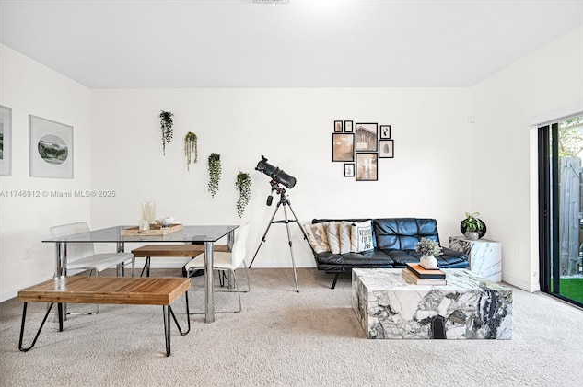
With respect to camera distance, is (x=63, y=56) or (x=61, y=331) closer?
(x=61, y=331)

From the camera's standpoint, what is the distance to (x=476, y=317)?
219 cm

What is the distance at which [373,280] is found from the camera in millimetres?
2443

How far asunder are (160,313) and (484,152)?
4621 mm

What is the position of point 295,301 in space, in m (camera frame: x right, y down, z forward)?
(0.04, 1.16, 2.96)

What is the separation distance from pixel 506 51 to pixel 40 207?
590cm

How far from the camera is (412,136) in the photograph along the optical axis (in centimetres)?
432

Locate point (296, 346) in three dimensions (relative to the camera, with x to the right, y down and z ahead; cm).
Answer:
(4, 117, 212)

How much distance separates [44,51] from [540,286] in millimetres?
6318

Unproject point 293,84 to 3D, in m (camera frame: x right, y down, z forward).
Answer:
(0.03, -1.63, 4.14)

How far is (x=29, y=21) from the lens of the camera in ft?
8.59

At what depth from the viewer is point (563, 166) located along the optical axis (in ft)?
10.1

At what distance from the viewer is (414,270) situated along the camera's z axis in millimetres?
2389

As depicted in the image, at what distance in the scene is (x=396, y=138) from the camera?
4315mm

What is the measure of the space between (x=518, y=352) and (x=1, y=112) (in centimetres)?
534

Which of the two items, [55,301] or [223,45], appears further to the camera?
[223,45]

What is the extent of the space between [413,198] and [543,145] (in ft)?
5.38

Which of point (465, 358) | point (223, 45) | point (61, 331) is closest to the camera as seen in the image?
point (465, 358)

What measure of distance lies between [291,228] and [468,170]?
2.89m

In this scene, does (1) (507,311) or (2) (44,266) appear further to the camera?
(2) (44,266)

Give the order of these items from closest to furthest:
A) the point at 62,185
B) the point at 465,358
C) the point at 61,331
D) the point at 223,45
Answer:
the point at 465,358
the point at 61,331
the point at 223,45
the point at 62,185

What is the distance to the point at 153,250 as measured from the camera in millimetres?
3398

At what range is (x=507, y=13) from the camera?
251 centimetres
